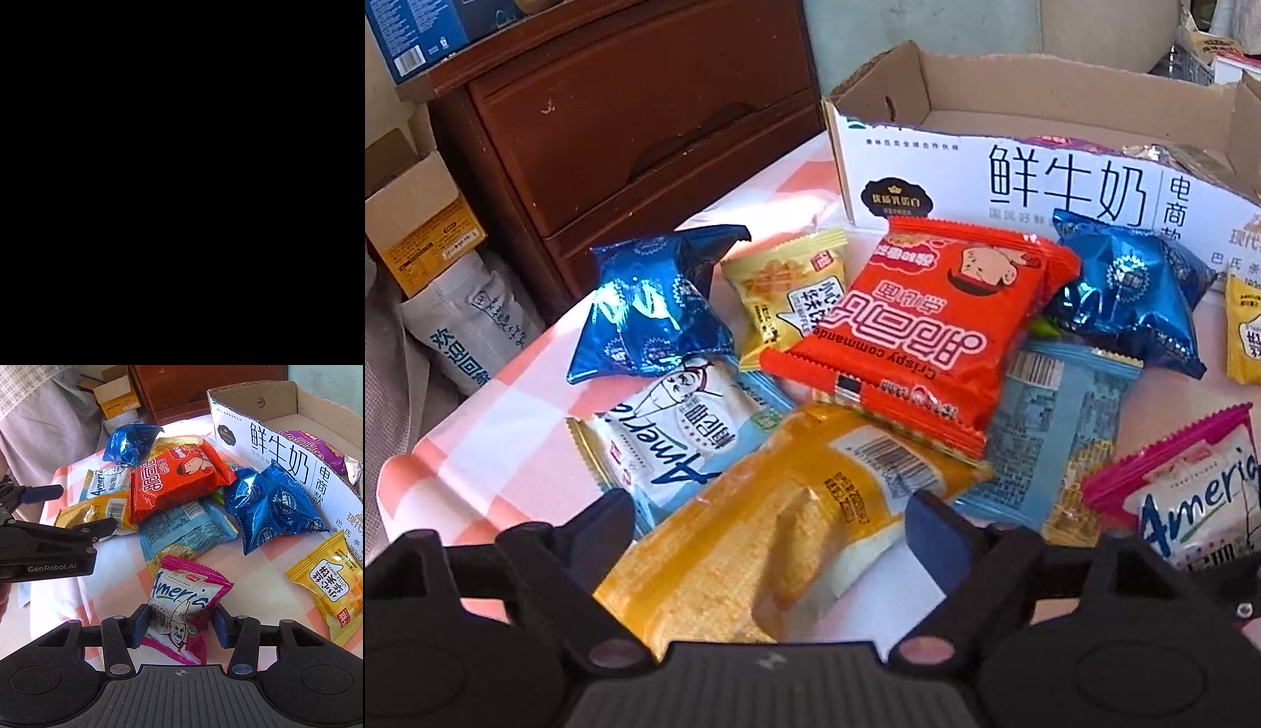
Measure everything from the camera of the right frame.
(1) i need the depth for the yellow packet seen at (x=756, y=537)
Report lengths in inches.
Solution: 5.5 inches
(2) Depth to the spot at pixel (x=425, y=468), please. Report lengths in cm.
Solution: 23.2 centimeters
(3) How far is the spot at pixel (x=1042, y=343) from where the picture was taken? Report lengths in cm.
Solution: 20.4 centimeters
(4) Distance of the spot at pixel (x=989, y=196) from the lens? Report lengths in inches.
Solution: 10.2 inches
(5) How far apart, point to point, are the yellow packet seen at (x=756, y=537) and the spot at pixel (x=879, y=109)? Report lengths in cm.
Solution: 28.8 centimeters
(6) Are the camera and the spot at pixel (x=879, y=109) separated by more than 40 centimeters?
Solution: No
